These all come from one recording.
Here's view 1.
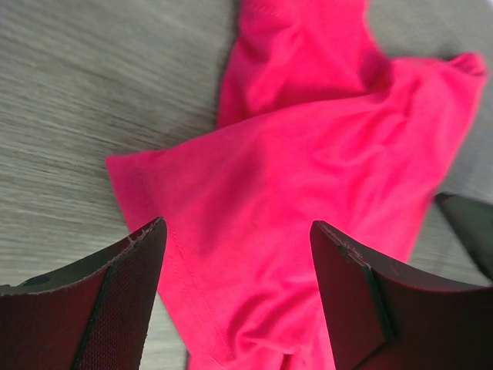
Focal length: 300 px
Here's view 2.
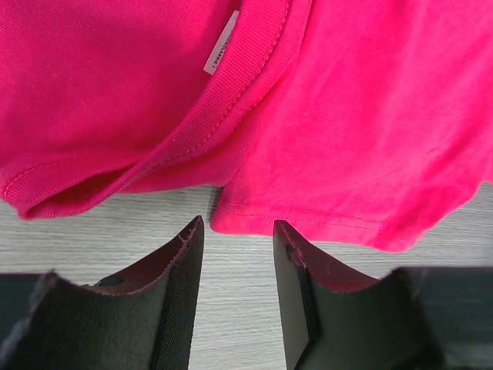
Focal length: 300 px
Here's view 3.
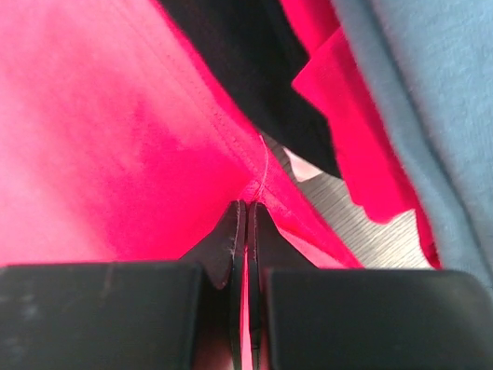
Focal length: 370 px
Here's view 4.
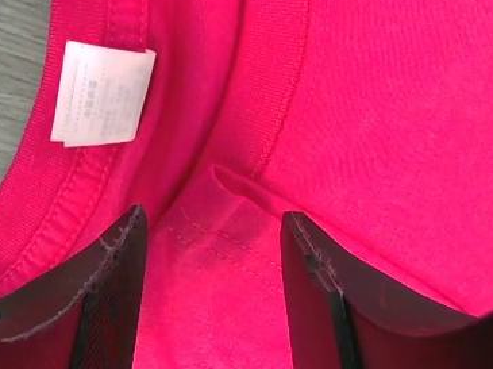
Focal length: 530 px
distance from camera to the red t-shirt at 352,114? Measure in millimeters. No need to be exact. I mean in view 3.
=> Roughly 106 mm.
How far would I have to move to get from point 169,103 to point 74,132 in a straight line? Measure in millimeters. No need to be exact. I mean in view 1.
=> Roughly 45 mm.
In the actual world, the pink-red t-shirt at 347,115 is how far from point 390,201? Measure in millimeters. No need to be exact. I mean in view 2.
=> Just about 82 mm.
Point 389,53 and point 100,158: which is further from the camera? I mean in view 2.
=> Point 389,53, I'd say.
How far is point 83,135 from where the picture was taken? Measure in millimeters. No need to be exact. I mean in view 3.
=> I'd estimate 188 mm.
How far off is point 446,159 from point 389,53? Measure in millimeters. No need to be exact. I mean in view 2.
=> Close to 90 mm.
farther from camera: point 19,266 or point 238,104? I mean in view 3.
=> Point 238,104 is the more distant one.
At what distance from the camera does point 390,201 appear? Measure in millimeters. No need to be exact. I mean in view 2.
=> It's 203 mm away.
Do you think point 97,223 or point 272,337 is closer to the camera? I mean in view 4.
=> The closer one is point 97,223.
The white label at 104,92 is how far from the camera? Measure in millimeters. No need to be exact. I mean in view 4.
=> The white label at 104,92 sits about 131 mm away.
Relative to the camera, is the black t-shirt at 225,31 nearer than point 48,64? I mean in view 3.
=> Yes.
